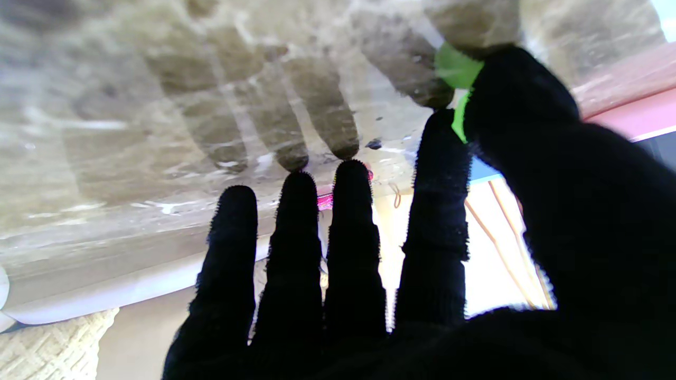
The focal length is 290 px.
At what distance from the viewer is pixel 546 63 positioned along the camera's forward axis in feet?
0.28

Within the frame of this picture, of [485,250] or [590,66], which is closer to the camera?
[590,66]

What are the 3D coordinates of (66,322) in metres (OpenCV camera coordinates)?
(-0.458, 0.228, 0.476)

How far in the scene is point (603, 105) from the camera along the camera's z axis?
0.17m

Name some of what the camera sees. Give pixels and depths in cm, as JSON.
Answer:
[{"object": "small green candy", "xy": [454, 72], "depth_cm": 7.5}]

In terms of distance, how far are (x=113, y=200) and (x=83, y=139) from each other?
69 millimetres

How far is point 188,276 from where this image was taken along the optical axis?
0.54 metres

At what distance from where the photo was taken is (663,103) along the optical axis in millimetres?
172

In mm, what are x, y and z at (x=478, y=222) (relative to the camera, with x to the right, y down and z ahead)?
(315, 81, 654)

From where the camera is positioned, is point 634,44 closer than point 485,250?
Yes

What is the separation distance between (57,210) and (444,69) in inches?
5.85

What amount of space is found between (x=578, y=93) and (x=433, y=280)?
113 mm

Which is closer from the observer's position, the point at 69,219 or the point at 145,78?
the point at 145,78

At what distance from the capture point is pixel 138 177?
0.318 feet

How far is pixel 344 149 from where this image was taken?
0.401 feet

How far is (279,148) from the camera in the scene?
0.334 ft

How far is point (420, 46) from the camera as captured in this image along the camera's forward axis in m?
0.06

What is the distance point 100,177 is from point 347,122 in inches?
3.09
